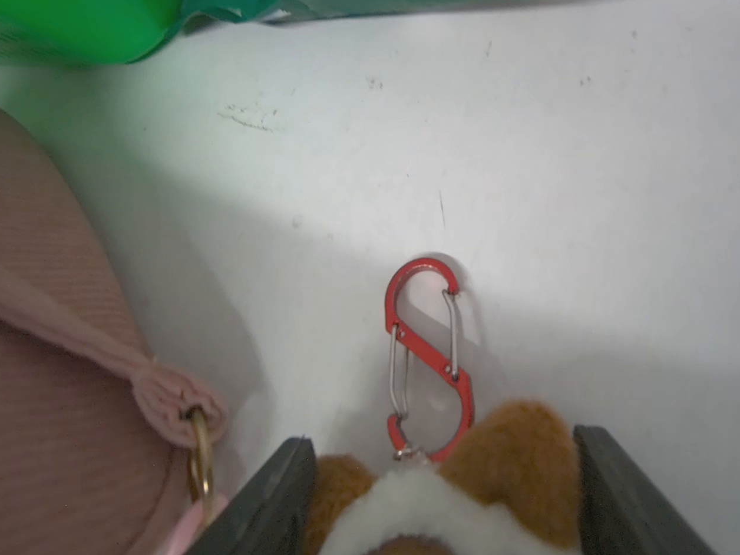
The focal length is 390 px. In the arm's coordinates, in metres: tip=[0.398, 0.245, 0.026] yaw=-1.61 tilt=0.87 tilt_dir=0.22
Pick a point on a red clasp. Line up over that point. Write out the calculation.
Red clasp: pixel (456, 377)
Going straight down, the gripper lands at: (444, 442)
Gap right in the image ≈ 0.003 m
Gap up in the image ≈ 0.015 m
Image right, in the arm's axes = (cos(yaw), sin(yaw)) = (cos(-1.61), sin(-1.61)) = (-0.039, -0.999)
Image up, in the arm's axes = (-sin(yaw), cos(yaw)) = (0.999, -0.039)
Move = gap right × image right + gap up × image up = 0.003 × (-0.039, -0.999) + 0.015 × (0.999, -0.039) = (0.015, -0.004) m
Goal = tip + move = (0.398, 0.245) + (0.015, -0.004) = (0.413, 0.241) m
Length of the move = √(0.015² + (-0.004)²) = 0.016 m
Lined up before moving (within 0.02 m)? 0.016 < 0.02, so yes
